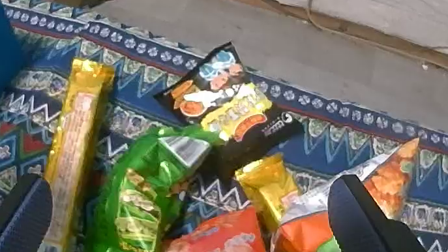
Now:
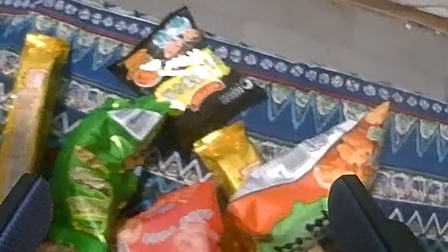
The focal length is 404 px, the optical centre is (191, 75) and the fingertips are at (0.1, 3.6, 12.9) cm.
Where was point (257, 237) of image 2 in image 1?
out of view
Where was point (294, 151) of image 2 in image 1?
[331, 181]
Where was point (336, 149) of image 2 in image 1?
[371, 180]
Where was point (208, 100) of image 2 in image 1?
[251, 132]
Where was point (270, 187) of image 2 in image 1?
[313, 213]
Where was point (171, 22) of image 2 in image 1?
[216, 56]
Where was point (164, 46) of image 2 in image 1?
[210, 78]
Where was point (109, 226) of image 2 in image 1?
[157, 246]
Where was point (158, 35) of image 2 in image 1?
[205, 68]
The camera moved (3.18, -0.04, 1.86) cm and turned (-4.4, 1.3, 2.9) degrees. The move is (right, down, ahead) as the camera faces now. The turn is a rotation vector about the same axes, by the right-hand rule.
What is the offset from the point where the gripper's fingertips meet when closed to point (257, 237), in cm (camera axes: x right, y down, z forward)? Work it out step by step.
Match in image 1: out of view, so can't triangulate
Depth by eye ≈ 22.1 cm
Right of the camera ≈ 3.9 cm
Down from the camera ≈ 9.5 cm
Offset = (right, down, depth) - fingertips = (3.9, 9.5, 22.1) - (0.1, 3.6, 12.9) = (3.8, 5.9, 9.2) cm
Would the fingertips close on that exact spot? no
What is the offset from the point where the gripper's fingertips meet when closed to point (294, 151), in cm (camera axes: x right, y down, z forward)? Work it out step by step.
Match in image 1: (331, 181)
Lens distortion: too large to triangulate
Depth by eye ≈ 27.0 cm
Right of the camera ≈ 7.2 cm
Down from the camera ≈ 5.3 cm
Offset = (right, down, depth) - fingertips = (7.2, 5.3, 27.0) - (0.1, 3.6, 12.9) = (7.1, 1.7, 14.1) cm
Would the fingertips close on that exact spot? no
